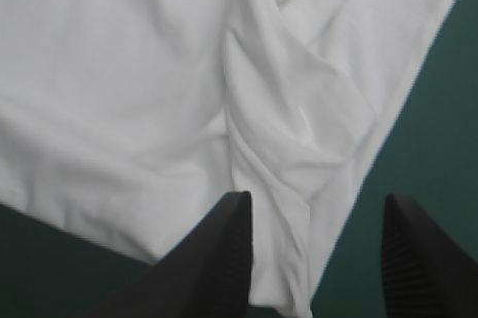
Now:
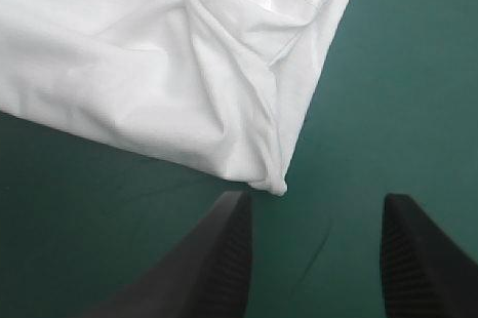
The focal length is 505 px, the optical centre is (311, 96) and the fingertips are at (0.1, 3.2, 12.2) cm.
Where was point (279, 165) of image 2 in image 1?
[306, 296]
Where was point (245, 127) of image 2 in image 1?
[276, 256]
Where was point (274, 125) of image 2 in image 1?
[305, 258]
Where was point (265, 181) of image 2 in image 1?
[291, 311]
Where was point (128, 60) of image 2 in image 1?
[169, 189]
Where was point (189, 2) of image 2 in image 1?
[232, 136]
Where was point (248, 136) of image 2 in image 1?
[278, 266]
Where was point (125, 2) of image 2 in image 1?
[172, 128]
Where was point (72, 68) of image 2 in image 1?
[115, 194]
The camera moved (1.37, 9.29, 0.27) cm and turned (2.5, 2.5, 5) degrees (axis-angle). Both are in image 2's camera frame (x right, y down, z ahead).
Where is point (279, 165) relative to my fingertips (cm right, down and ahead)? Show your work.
Same point in image 1: (306, 296)
Lens distortion: small
Corrected for the turn = (306, 296) rotated by (-2.5, -2.5, -5) degrees = (302, 323)
Shift in y = 323 - 165 = 158 px
Pixels from centre = 323 - 96 = 227 px
Depth = (focal length * move down - pixels from centre * move ahead) / shift = (505 * 9.29 - 227 * 0.27) / 158 = (4691.45 - 61.29) / 158 = 4630.16 / 158 = 29.3 cm
Right of the camera = (x - centre x) * depth / focal length = (279 - 311) * 29.3 / 505 = -1.9 cm
Down from the camera = (y - centre y) * depth / focal length = (165 - 96) * 29.3 / 505 = 4.0 cm
Offset = (right, down, depth) - fingertips = (-1.9, 4.0, 29.3) - (0.1, 3.2, 12.2) = (-2.0, 0.8, 17.1) cm
Would the fingertips close on that exact spot? no
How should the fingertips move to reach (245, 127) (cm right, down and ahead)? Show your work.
Same point in image 1: (276, 256)
Lens distortion: small
Corrected for the turn = (276, 256) rotated by (-2.5, -2.5, -5) degrees = (268, 285)
Shift in y = 285 - 127 = 158 px
Pixels from centre = 285 - 96 = 189 px
Depth = (focal length * move down - pixels from centre * move ahead) / shift = (505 * 9.29 - 189 * 0.27) / 158 = (4691.45 - 51.03) / 158 = 4640.42 / 158 = 29.4 cm
Right of the camera = (x - centre x) * depth / focal length = (245 - 311) * 29.4 / 505 = -3.8 cm
Down from the camera = (y - centre y) * depth / focal length = (127 - 96) * 29.4 / 505 = 1.8 cm
Offset = (right, down, depth) - fingertips = (-3.8, 1.8, 29.4) - (0.1, 3.2, 12.2) = (-3.9, -1.4, 17.2) cm
Would the fingertips close on that exact spot? no
